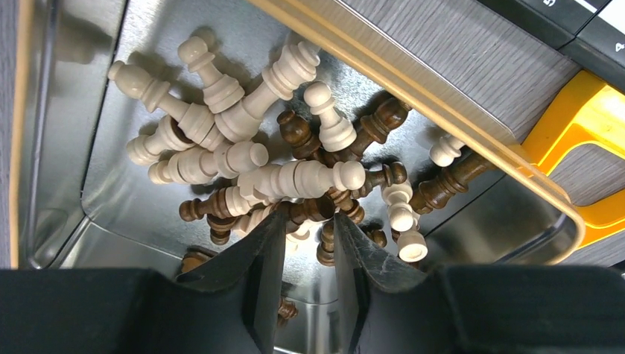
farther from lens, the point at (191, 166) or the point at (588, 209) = the point at (588, 209)
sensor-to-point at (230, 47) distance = 12.8 centimeters
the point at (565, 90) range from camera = 13.6 centimeters
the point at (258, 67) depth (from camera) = 13.4 centimeters
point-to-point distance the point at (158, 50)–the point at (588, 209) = 23.2 centimeters
